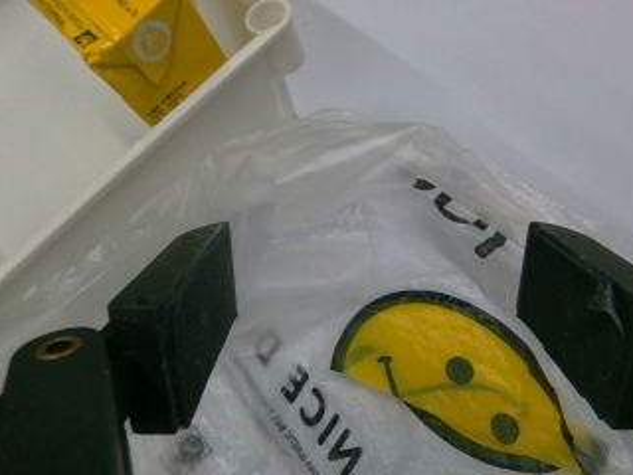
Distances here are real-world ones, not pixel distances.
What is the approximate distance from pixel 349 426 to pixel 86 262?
0.126 m

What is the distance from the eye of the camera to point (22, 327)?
0.536ft

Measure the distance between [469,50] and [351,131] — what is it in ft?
0.456

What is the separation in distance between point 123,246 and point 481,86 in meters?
0.192

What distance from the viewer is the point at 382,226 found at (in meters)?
0.210

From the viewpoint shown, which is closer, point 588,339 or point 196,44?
point 588,339

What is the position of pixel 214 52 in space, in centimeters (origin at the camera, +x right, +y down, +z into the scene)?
(-3.9, -7.2, 17.0)

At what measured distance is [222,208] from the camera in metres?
0.184

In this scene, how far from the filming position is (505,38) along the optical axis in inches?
9.11

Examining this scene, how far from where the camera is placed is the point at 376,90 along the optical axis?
243 mm

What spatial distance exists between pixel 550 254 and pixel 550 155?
0.142m

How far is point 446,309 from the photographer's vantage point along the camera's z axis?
19.1 cm

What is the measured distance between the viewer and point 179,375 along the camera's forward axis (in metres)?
0.074

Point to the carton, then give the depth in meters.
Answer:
(137,44), 0.150 meters

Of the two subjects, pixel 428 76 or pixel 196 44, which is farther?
pixel 428 76

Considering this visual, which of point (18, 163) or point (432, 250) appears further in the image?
point (18, 163)

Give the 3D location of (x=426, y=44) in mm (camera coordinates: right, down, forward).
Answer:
(64, -112, 244)

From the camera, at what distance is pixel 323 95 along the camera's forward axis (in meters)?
0.251
